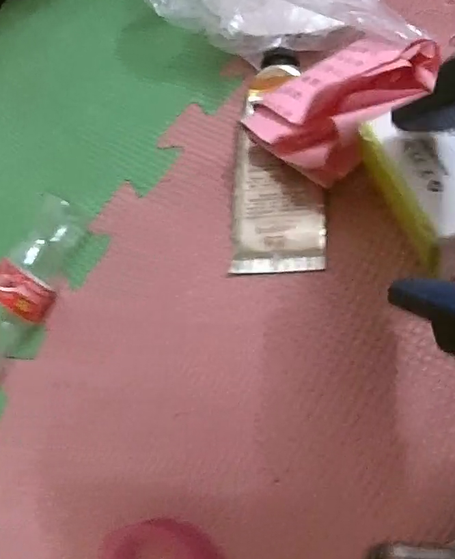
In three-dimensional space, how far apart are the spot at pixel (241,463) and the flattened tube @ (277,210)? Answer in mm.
103

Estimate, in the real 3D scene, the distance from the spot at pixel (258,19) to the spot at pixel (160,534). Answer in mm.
235

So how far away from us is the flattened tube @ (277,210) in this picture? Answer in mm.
174

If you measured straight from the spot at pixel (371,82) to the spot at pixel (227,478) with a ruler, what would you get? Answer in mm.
159

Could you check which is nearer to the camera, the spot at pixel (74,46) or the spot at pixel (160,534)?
spot at pixel (160,534)

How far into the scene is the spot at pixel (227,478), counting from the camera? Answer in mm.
141

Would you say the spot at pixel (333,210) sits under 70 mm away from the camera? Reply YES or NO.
NO

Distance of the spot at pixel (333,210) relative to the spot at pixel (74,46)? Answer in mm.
289

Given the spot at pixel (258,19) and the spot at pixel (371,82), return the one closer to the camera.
spot at pixel (371,82)

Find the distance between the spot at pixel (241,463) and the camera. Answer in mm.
142

